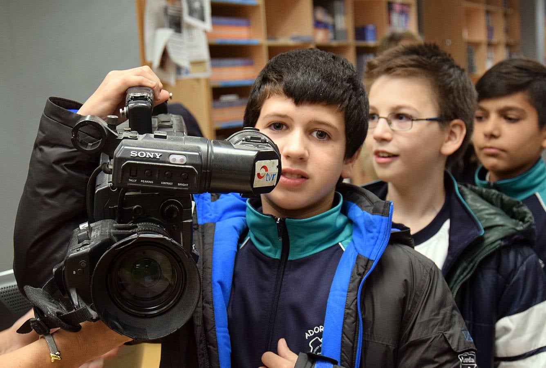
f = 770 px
[request] Quick one: depth of the eyeglasses near (x=397, y=120)?
[reply] 1540 mm
[request] how far away is point (x=200, y=173) from the camera in this shot
[reply] 929 mm
[request] Compute the depth of the sony video camera near (x=152, y=214) in camera coordinates.
[reply] 971 mm
[request] How far back from the lens is the camera lens near (x=146, y=279)?
[reply] 967 mm
[request] point (x=401, y=292) further from lens than point (x=241, y=164)
True or false?
[reply] true
[request] What's the camera depth reading for point (x=179, y=260)?
[reply] 950 mm
[request] What is the Euclidean distance between the eyeglasses near (x=397, y=120) and point (x=241, y=164)?
[reply] 672 mm
